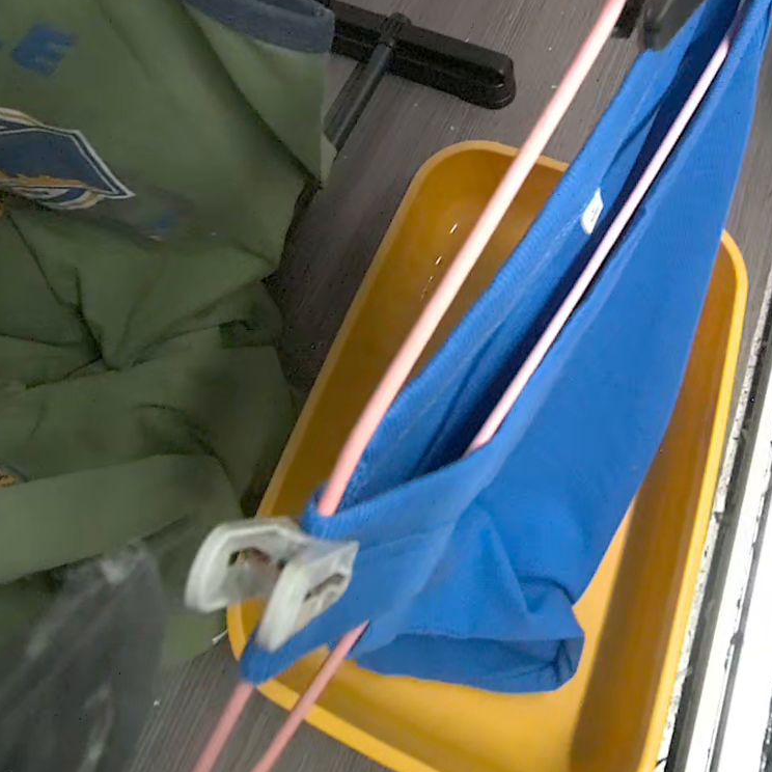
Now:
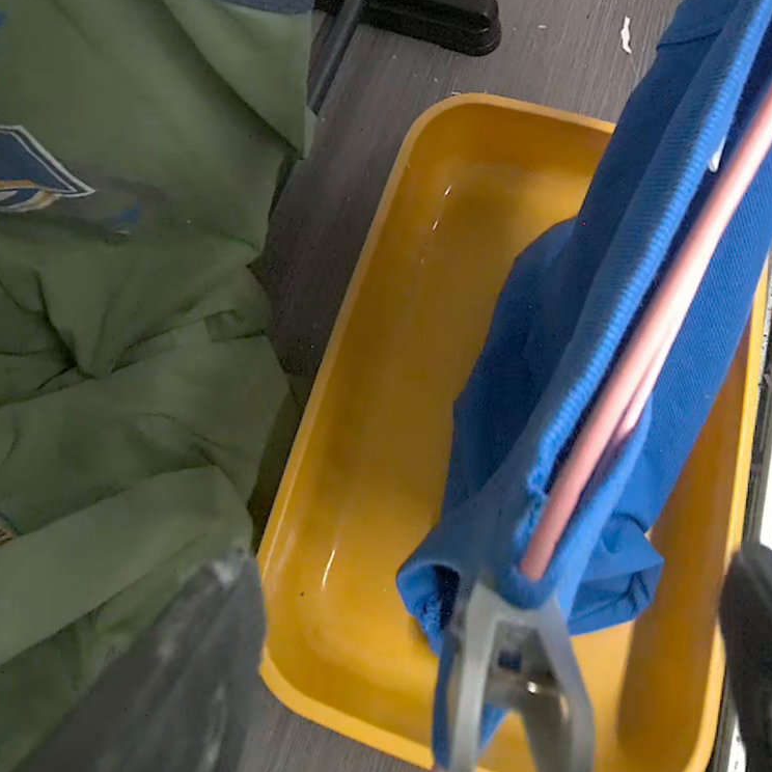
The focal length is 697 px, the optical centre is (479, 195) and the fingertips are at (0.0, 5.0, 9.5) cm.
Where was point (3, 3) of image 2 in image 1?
[76, 27]
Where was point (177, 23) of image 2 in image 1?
[215, 54]
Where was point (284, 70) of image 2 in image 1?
[303, 102]
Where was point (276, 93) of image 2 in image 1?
[295, 123]
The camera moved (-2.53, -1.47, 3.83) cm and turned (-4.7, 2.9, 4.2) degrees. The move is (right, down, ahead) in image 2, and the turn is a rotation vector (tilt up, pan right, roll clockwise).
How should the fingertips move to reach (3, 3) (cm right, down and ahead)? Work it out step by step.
In image 1: (76, 27)
Lens distortion: small
Without the rotation = (76, 27) rotated by (4.7, -2.9, -4.2) degrees = (4, -8)
Shift in y = -8 - 3 = -11 px
Pixels from centre = -8 - 195 = -203 px
Depth = (focal length * move down - pixels from centre * move ahead) / shift = (697 * (-1.47) - (-203) * 3.83) / (-11) = (-1024.59 - (-777.49)) / (-11) = -247.1 / (-11) = 22.5 cm
Right of the camera ≈ -15.5 cm
Down from the camera ≈ -5.8 cm
From the fingertips = (right, down, depth) - fingertips = (-15.5, -5.8, 22.5) - (0.0, 5.0, 9.5) = (-15.5, -10.8, 13.0) cm
Would the fingertips close on that exact spot? no
